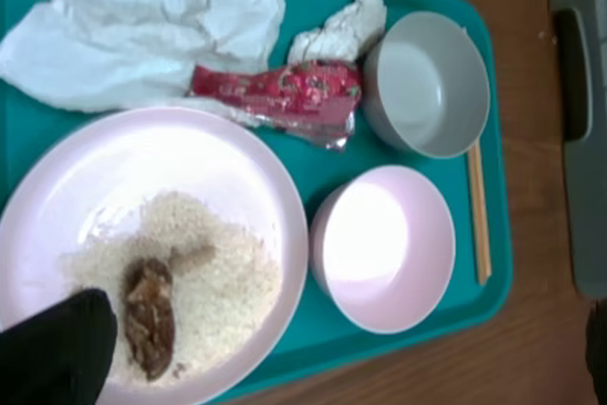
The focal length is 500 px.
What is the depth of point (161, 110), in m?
0.307
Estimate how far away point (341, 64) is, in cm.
38.1
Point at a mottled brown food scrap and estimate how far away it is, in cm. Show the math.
Position in the image: (149, 317)
Edge pixels: (149, 259), (149, 379)
Apparent size = 379 - 259 = 120 px
Actual size: about 6.9 cm
Depth = focal length * actual size / apparent size = 500 * 6.9 / 120 = 28.8 cm
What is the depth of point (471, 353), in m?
0.455
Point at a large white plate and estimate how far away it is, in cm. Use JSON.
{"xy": [149, 152], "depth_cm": 31.5}
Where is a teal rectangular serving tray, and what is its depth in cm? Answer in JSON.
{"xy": [20, 126], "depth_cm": 28.7}
